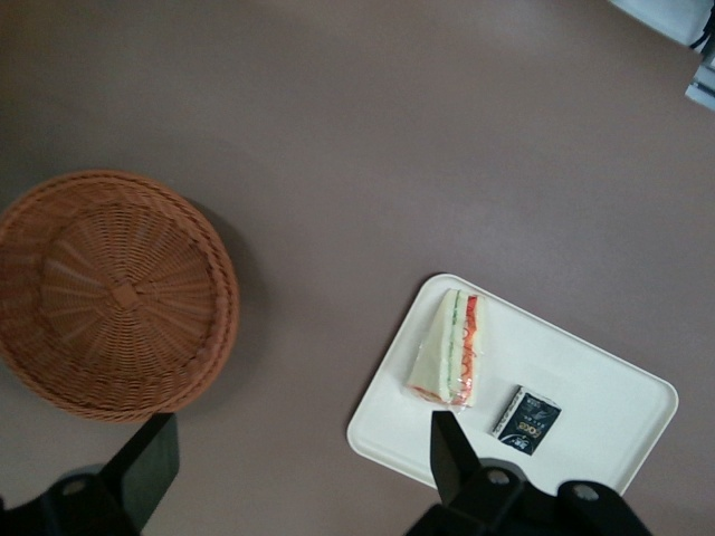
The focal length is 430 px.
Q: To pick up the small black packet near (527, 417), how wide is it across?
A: 0.057 m
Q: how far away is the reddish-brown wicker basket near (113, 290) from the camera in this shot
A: 0.528 m
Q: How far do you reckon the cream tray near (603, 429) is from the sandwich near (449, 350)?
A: 0.265 m
